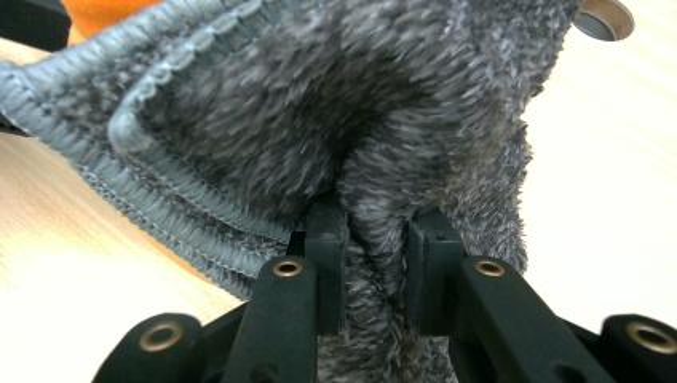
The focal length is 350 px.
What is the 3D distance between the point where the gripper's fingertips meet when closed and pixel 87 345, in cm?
14.7

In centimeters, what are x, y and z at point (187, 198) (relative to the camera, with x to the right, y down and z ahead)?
(-3.2, 0.2, 7.4)

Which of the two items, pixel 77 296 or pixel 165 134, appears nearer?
pixel 165 134

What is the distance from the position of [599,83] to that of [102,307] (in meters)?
0.324

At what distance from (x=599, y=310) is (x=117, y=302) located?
239mm

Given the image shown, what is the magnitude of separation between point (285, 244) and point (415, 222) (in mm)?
33

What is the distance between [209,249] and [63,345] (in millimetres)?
136

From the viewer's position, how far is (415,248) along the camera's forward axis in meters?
0.080

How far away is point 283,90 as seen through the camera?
0.275 feet

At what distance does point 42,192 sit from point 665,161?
361 mm

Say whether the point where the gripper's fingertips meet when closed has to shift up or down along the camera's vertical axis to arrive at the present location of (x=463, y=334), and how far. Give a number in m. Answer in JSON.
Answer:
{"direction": "down", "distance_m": 0.023}

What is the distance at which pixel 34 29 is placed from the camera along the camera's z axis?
0.134 m

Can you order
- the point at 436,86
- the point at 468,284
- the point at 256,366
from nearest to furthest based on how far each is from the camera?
the point at 256,366 → the point at 468,284 → the point at 436,86

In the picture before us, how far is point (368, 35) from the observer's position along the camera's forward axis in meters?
0.079

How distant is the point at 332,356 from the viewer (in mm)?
87

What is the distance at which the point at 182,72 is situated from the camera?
0.062 metres

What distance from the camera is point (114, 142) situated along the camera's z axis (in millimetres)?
62

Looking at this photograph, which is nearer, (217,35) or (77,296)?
(217,35)

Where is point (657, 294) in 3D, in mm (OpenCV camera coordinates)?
(166, 54, 180)

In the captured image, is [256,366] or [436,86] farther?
[436,86]

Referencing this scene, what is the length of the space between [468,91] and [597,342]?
2.35 inches

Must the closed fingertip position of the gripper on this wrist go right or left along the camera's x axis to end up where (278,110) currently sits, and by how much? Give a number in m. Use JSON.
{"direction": "left", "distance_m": 0.023}

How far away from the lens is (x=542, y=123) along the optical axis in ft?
0.714

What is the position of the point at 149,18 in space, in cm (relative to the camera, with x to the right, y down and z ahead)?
(-3.4, -3.1, 6.2)

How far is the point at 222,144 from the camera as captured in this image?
0.235ft

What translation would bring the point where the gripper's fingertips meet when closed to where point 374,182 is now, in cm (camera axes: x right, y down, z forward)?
(0.0, -0.9, -2.7)

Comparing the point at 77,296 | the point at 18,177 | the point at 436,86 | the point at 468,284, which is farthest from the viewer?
the point at 18,177
